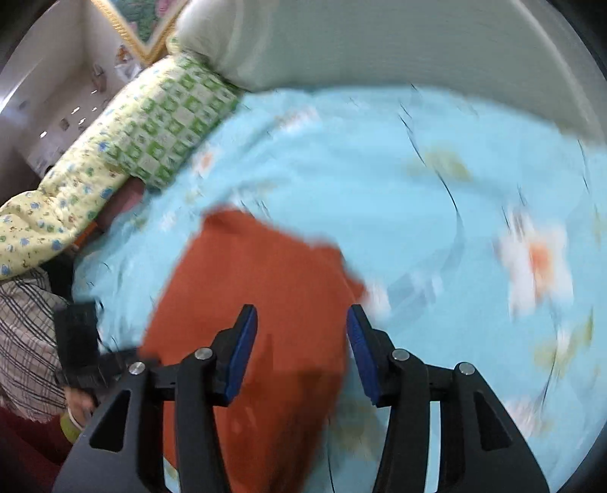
[request] Need the closer of the surface at (293, 122) and the surface at (406, 100) to the camera. Answer in a sentence.
[reply] Between the surface at (406, 100) and the surface at (293, 122), the nearer to the camera turns out to be the surface at (406, 100).
[request] Which sits further from the lens, the surface at (254, 93) or the surface at (449, 349)? Answer in a sentence.
[reply] Of the surface at (449, 349) and the surface at (254, 93), the one with the larger depth is the surface at (254, 93).
[request] Depth of the surface at (192, 372) from the viewer? Answer in a sentence.
[reply] In this image, the depth of the surface at (192, 372) is roughly 2.6 inches.
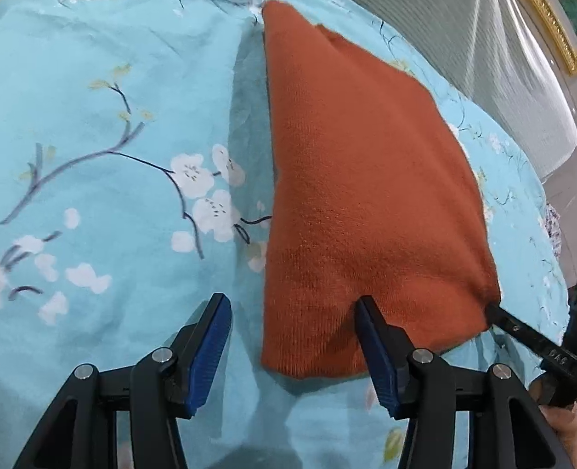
[request] Which sits further from the lens, the surface at (380, 35) or the surface at (65, 213)? Answer in a sentence.
[reply] Of the surface at (65, 213) and the surface at (380, 35), the one with the larger depth is the surface at (380, 35).
[request] Depth of the surface at (102, 76) from the viewer? Answer in a sentence.
[reply] In this image, the depth of the surface at (102, 76) is roughly 5.4 inches.
